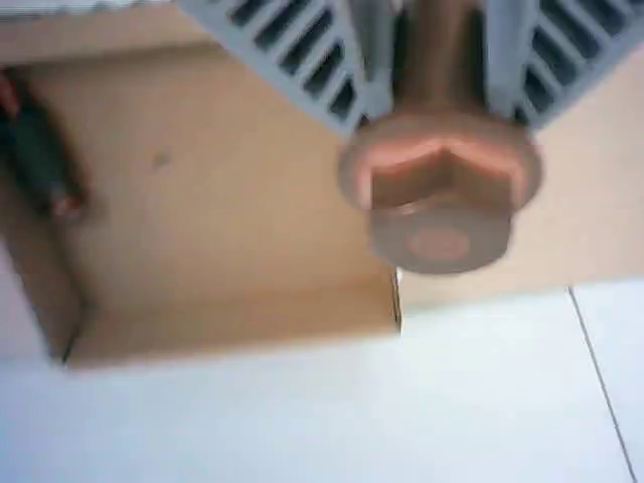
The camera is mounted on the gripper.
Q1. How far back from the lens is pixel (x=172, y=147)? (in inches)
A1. Around 13.8 inches.

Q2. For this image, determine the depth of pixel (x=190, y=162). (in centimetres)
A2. Around 35.5 centimetres.

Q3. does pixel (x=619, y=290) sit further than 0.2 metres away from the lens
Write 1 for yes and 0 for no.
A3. 1

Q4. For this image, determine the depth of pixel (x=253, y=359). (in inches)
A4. Around 14.9 inches.

